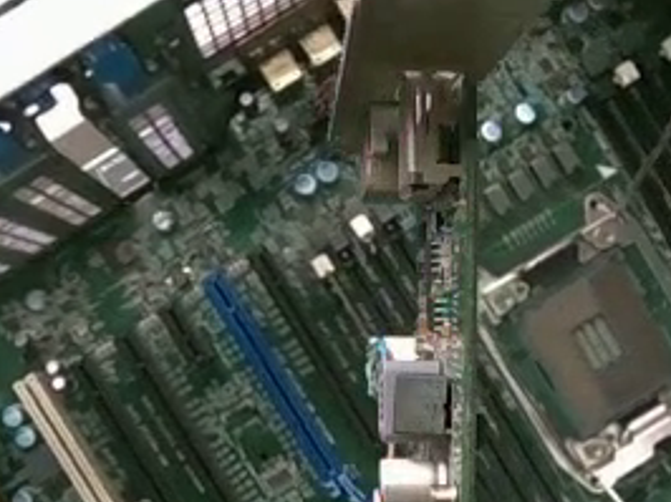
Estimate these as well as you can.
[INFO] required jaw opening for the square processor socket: 1.9 in
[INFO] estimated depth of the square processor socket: 15.5 in
